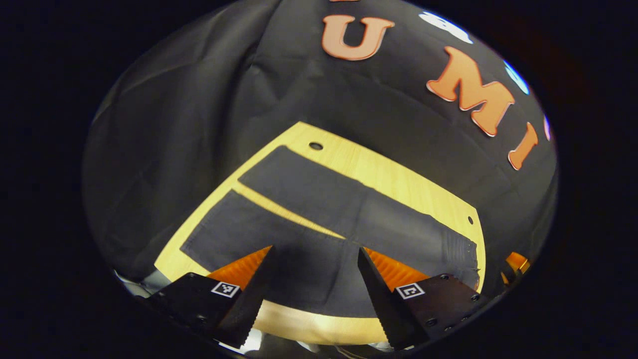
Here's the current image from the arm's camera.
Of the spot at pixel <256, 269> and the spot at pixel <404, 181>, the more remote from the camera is the spot at pixel <404, 181>.
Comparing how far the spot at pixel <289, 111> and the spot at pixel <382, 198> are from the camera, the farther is the spot at pixel <289, 111>.
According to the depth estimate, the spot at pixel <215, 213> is 309 millimetres from the camera.
